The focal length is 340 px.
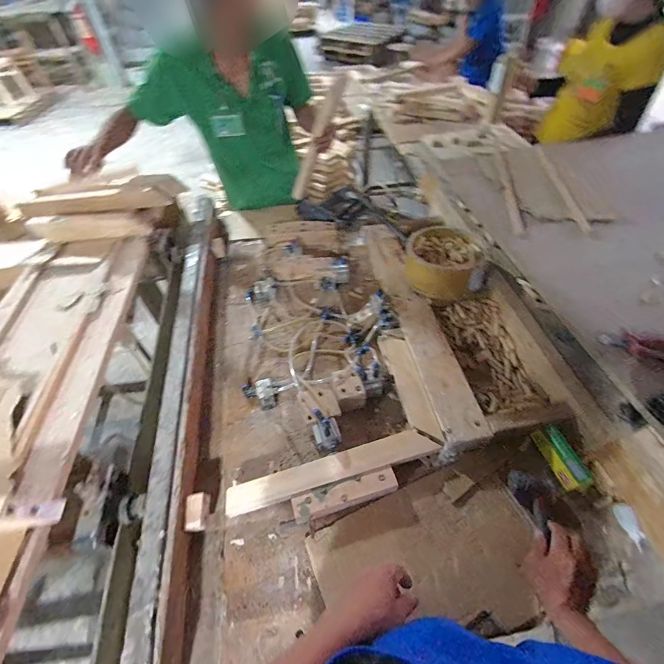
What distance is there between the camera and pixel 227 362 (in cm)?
93.8

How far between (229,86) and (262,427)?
1.108m

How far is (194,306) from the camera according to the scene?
0.962m

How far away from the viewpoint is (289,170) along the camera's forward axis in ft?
4.530

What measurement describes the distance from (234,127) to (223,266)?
48.2 cm

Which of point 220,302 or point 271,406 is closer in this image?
point 271,406

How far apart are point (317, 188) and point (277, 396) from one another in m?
1.721

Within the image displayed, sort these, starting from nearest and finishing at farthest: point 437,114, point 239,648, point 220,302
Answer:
point 239,648 < point 220,302 < point 437,114

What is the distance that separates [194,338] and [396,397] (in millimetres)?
534

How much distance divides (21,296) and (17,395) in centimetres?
33.5

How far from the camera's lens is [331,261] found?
107.9 cm

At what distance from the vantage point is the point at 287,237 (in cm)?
123.9

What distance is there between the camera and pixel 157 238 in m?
1.145

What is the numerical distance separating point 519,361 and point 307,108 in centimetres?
121.9

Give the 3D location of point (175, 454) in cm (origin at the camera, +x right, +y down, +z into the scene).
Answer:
(-31.4, 24.4, 68.5)

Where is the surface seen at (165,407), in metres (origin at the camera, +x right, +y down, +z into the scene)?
(-0.360, 0.162, 0.739)

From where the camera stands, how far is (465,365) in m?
0.875

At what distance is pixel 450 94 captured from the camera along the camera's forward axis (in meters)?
2.145

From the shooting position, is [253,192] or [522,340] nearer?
[522,340]

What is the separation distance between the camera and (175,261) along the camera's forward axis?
1.131 m

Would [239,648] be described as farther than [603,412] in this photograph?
No

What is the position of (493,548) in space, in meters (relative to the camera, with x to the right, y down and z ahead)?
(0.304, 0.408, 0.646)

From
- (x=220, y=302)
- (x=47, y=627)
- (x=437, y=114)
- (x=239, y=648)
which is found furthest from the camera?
(x=437, y=114)
